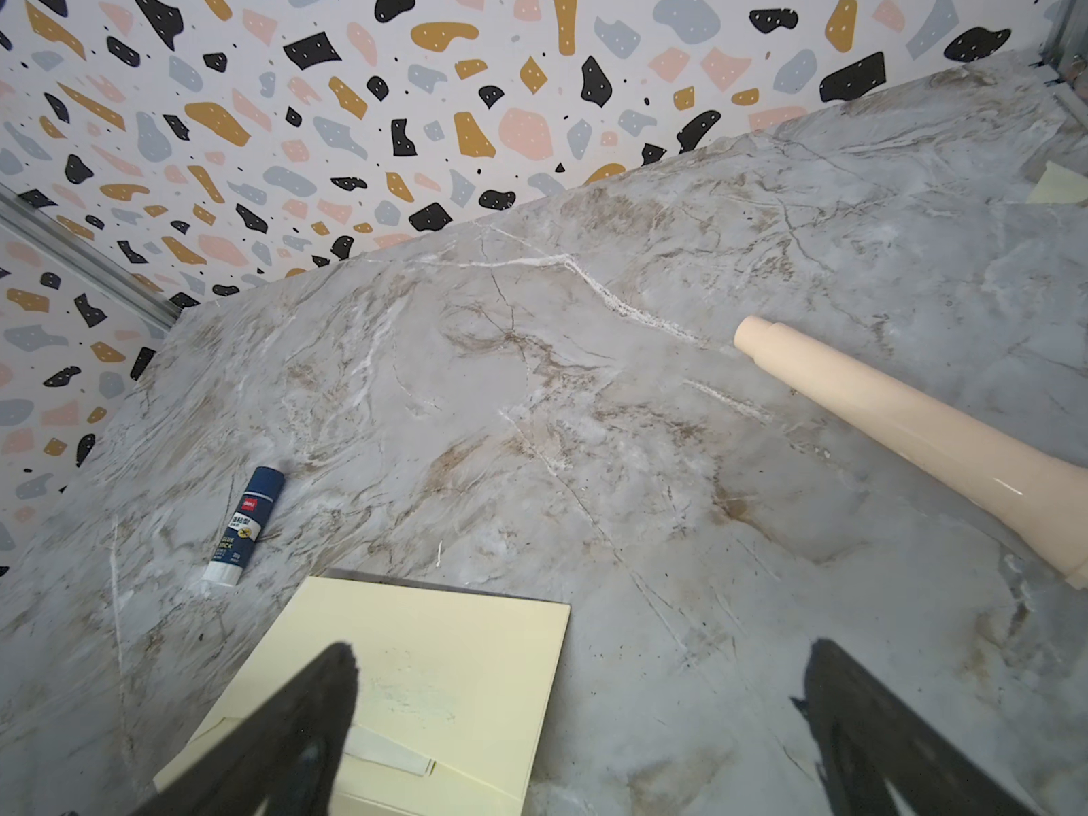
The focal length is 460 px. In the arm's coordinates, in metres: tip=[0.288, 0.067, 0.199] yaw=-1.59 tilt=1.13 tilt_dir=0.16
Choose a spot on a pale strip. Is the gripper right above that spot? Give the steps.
Pale strip: pixel (390, 755)
Where the gripper would land: (705, 723)
Error right in the image ≈ -0.170 m
Error up in the image ≈ -0.011 m
Image right, in the arm's axes = (cos(yaw), sin(yaw)) = (cos(-1.59), sin(-1.59)) = (-0.019, -1.000)
Image up, in the arm's axes = (-sin(yaw), cos(yaw)) = (1.000, -0.019)
Move = error right × image right + error up × image up = -0.170 × (-0.019, -1.000) + (-0.011) × (1.000, -0.019) = (-0.008, 0.170) m
Goal = tip + move = (0.288, 0.067) + (-0.008, 0.170) = (0.280, 0.237) m
Distance to move = √((-0.008)² + 0.170²) = 0.170 m
Lined up (within 0.02 m)? 0.170 ≥ 0.02, so no
